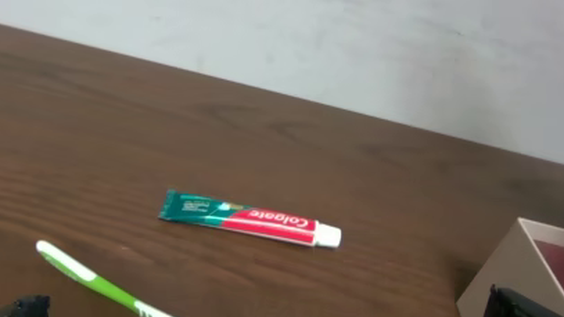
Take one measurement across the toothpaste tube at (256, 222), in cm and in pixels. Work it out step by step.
Actual size: about 14.5 cm
Endpoints: (164, 204), (340, 239)
Size in pixels = sqrt((340 - 164)^2 + (239 - 204)^2) = 179 px
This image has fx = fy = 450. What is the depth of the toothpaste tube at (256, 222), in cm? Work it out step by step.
Distance = focal length * actual size / size in pixels = 450 * 14.5 / 179 = 36.5 cm
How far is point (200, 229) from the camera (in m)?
0.361
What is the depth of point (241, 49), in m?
0.595
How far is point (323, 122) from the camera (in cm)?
57.8
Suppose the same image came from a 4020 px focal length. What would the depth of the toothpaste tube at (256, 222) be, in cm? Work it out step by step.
Distance = focal length * actual size / size in pixels = 4020 * 14.5 / 179 = 325.6 cm
